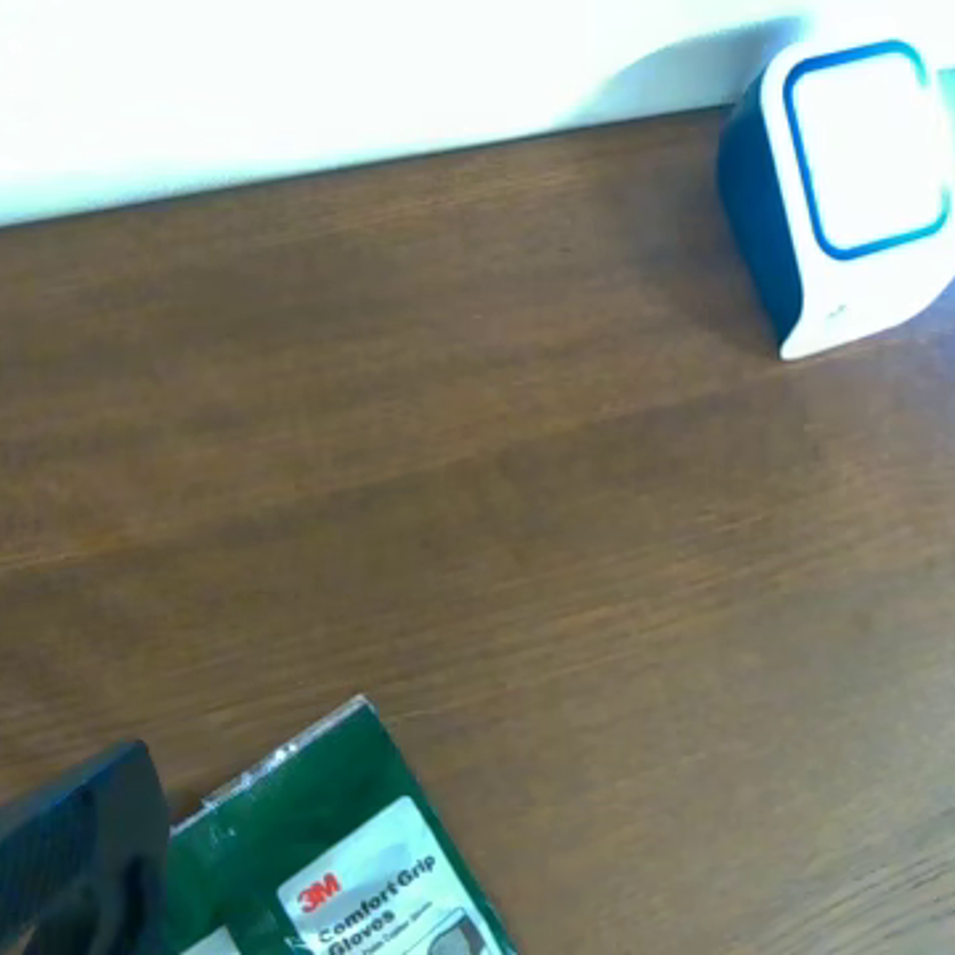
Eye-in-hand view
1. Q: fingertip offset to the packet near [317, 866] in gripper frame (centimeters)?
left by 10.9 cm, down by 21.3 cm and forward by 16.5 cm
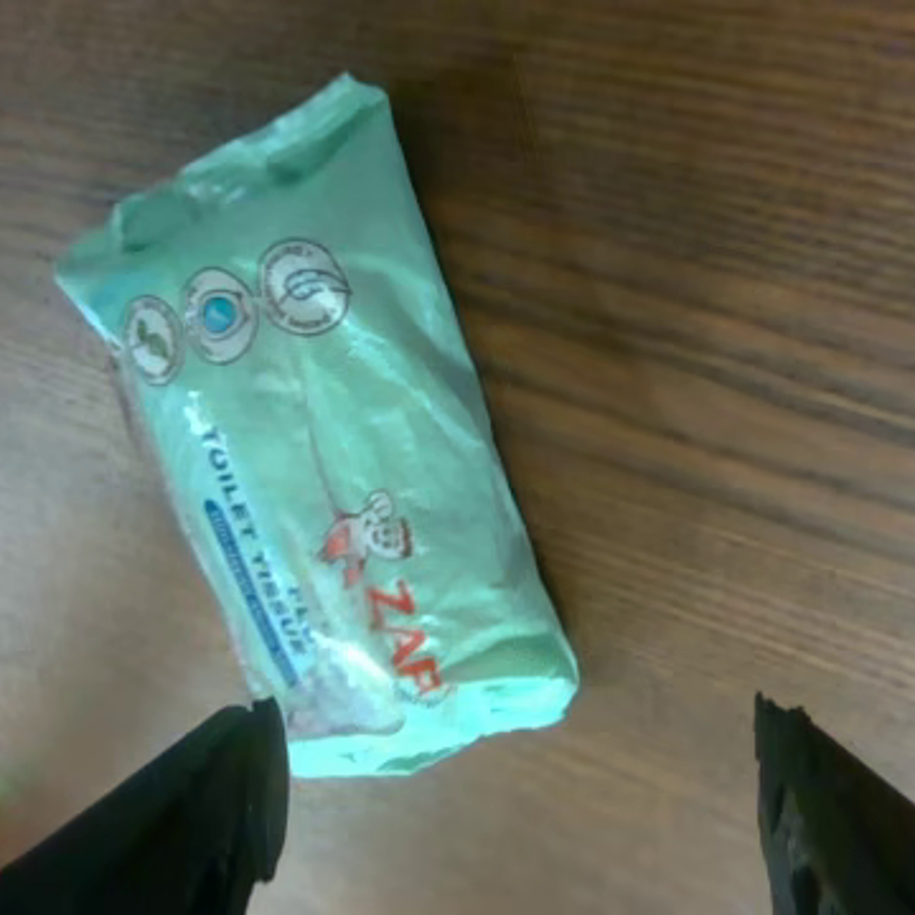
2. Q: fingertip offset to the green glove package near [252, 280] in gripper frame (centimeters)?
left by 3.7 cm, up by 4.4 cm and forward by 4.9 cm
